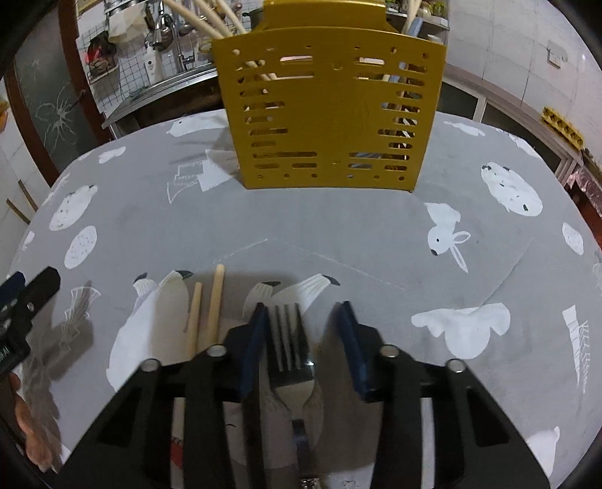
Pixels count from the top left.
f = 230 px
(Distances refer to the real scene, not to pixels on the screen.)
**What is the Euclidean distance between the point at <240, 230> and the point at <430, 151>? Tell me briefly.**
217 millimeters

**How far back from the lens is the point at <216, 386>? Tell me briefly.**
I'd estimate 61 millimeters.

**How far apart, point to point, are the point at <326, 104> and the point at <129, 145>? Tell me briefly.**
Estimated: 367 millimeters.

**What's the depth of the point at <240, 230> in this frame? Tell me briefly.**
I'd estimate 165 millimeters.

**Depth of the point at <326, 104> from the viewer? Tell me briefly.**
131 millimeters or so.

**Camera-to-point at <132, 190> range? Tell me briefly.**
It's about 208 millimeters away.

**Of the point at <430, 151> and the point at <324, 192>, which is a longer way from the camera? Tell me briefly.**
The point at <430, 151> is farther.

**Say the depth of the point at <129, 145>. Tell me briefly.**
Its depth is about 292 millimeters.

